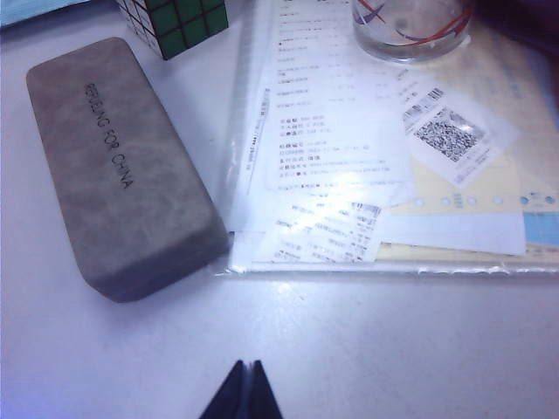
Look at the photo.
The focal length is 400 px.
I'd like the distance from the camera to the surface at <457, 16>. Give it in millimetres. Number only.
231
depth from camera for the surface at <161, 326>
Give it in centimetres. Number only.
18.9
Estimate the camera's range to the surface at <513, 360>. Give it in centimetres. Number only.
17.3
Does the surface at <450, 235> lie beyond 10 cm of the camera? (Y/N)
Y
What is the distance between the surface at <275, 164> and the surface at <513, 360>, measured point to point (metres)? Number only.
0.148
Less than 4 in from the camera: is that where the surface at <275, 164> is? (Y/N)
N
